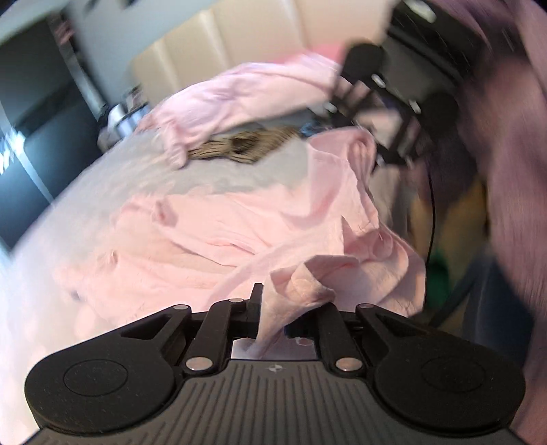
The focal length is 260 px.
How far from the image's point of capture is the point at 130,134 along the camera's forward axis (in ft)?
5.147

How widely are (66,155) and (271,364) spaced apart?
2554mm

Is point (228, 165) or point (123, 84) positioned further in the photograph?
point (123, 84)

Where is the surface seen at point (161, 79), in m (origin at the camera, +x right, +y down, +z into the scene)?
(-0.743, -0.982, 1.362)

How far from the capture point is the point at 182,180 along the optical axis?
0.544 m

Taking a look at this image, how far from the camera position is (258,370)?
0.060 m

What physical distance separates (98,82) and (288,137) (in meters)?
2.456

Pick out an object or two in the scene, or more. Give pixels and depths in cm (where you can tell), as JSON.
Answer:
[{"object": "dotted bedsheet", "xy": [103, 192], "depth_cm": 78.3}, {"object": "black cable", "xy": [433, 205]}, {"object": "light pink garment", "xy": [222, 233]}, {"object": "cream headboard", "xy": [239, 41], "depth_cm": 97.8}, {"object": "purple sleeve", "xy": [506, 137]}, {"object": "brown striped cloth", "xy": [239, 147], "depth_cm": 51.5}]

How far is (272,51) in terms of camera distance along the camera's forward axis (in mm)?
961

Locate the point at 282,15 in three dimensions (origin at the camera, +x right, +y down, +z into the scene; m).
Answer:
(0.030, -0.893, 0.800)

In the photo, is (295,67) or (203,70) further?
(203,70)

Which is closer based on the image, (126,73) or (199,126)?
(199,126)

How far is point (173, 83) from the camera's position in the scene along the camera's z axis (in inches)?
52.88

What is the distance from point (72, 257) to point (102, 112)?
2.104 metres

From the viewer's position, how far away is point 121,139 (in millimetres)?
1564

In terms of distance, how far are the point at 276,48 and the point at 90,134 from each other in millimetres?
1925

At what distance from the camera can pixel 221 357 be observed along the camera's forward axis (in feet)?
0.210

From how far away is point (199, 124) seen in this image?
575 mm
